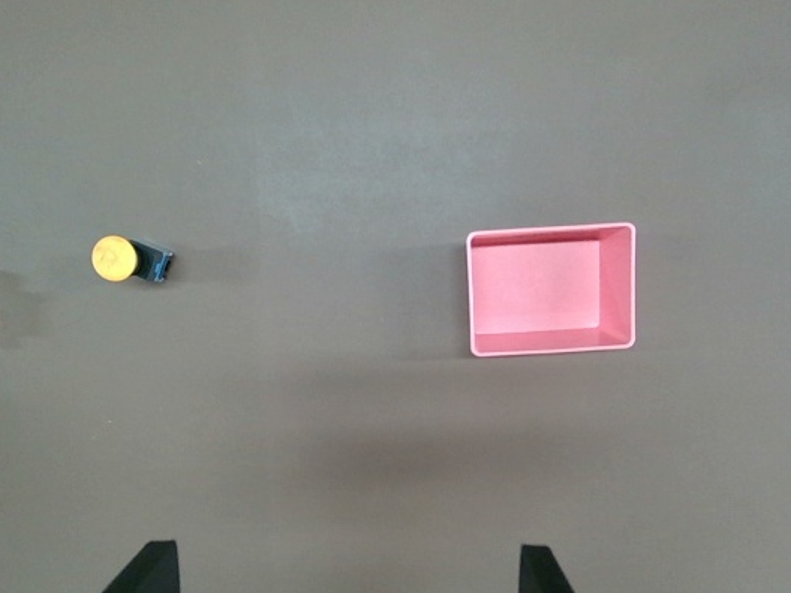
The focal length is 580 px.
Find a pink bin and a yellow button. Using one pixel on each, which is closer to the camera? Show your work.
Pink bin: at (550, 286), depth ≈ 56.9 cm
Yellow button: at (114, 255), depth ≈ 49.7 cm
Comparison: 49.7 < 56.9
Answer: yellow button
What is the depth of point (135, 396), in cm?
59.7
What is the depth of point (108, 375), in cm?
59.4
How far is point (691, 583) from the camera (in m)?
0.617
